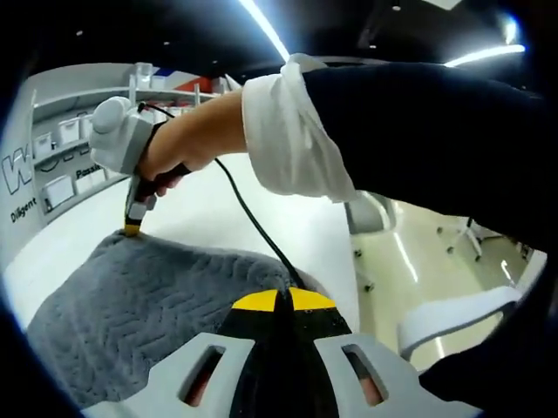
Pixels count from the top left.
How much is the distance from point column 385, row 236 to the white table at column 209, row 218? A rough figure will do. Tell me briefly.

roughly 1470 mm

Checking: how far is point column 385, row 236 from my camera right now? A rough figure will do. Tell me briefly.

1361 mm, roughly.

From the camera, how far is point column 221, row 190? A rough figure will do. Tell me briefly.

The camera is 426 mm from point column 221, row 190.

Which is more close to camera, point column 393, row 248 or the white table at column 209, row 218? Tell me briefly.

The white table at column 209, row 218, I think.

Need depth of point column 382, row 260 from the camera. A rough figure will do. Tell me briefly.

Approximately 1114 mm.

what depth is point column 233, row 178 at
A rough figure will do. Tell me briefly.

527 mm, roughly.

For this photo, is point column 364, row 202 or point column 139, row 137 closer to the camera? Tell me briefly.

Point column 139, row 137 is closest.

